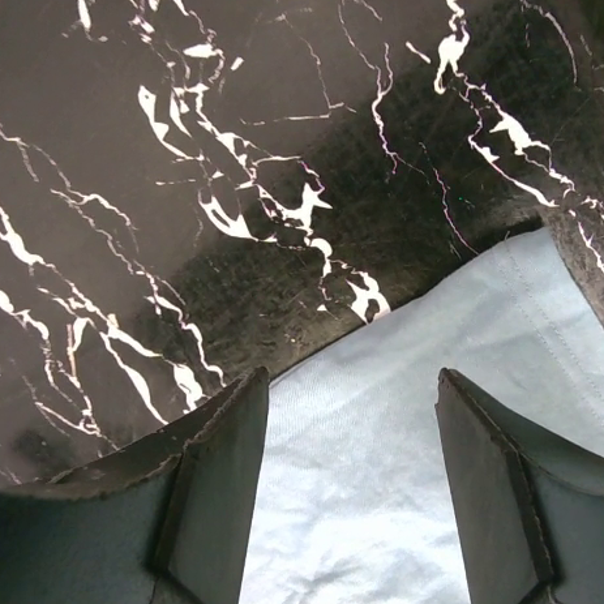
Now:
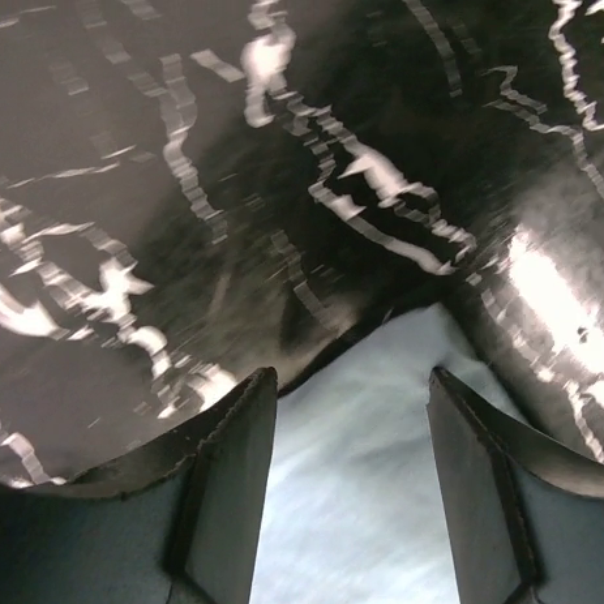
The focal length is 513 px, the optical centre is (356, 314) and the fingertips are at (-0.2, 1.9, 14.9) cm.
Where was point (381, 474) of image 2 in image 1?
[485, 362]
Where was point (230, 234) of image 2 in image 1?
[401, 169]
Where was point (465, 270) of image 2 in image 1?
[568, 204]
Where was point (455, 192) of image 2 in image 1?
[565, 149]
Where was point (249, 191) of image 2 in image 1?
[421, 139]
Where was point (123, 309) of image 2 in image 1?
[308, 222]
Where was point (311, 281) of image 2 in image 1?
[453, 208]
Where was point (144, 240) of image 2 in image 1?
[336, 170]
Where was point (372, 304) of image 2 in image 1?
[496, 227]
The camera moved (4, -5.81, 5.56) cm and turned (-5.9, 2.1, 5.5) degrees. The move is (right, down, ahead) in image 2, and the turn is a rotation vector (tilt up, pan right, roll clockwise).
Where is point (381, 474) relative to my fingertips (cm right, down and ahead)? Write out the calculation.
Match in image 1: (485, 362)
Lens distortion: small
Without the rotation = (485, 362) rotated by (5.9, -2.1, -5.5) degrees = (466, 297)
Disparity in y = 297 − 474 = -177 px
Pixels from centre = 297 − 314 = -17 px
Depth = (focal length × move down − pixels from centre × move ahead) / disparity = (513 × (-5.81) − (-17) × 5.56) / (-177) = (-2980.53 − (-94.52)) / (-177) = -2886.01 / (-177) = 16.3 cm
Right of the camera = (x − centre x) × depth / focal length = (381 − 356) × 16.3 / 513 = 0.8 cm
Down from the camera = (y − centre y) × depth / focal length = (474 − 314) × 16.3 / 513 = 5.1 cm
From the fingertips = (right, down, depth) − fingertips = (0.8, 5.1, 16.3) − (-0.2, 1.9, 14.9) = (1.0, 3.2, 1.4) cm
Would the fingertips close on that exact spot? no
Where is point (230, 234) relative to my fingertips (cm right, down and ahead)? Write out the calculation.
Match in image 1: (401, 169)
Lens distortion: small
Without the rotation = (401, 169) rotated by (5.9, -2.1, -5.5) degrees = (366, 108)
Disparity in x = 366 − 230 = 136 px
Pixels from centre = 366 − 356 = 10 px
Depth = (focal length × move right − pixels from centre × move ahead) / disparity = (513 × 4 − 10 × 5.56) / 136 = (2052 − 55.6) / 136 = 1996.4 / 136 = 14.7 cm
Right of the camera = (x − centre x) × depth / focal length = (230 − 356) × 14.7 / 513 = -3.6 cm
Down from the camera = (y − centre y) × depth / focal length = (234 − 314) × 14.7 / 513 = -2.3 cm
From the fingertips = (right, down, depth) − fingertips = (-3.6, -2.3, 14.7) − (-0.2, 1.9, 14.9) = (-3.4, -4.2, -0.2) cm
Would the fingertips close on that exact spot? no
